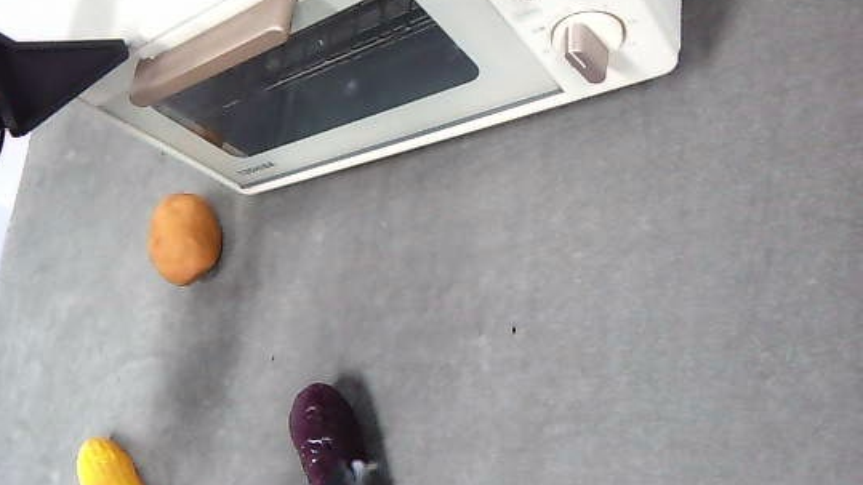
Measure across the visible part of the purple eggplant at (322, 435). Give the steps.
Actual span ≈ 4.8 cm
Endpoints: (295, 446), (359, 421)
Span in pixels = sqrt((359 - 295)^2 + (446 - 421)^2) = 69 px
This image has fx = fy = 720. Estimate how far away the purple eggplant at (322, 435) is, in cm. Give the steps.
Depth = focal length * actual span / span in pixels = 720 * 4.8 / 69 = 50.1 cm
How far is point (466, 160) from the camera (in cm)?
51.7
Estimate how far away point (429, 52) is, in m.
0.41
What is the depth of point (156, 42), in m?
0.43
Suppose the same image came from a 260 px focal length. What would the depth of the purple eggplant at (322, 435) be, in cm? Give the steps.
Depth = focal length * actual span / span in pixels = 260 * 4.8 / 69 = 18.1 cm
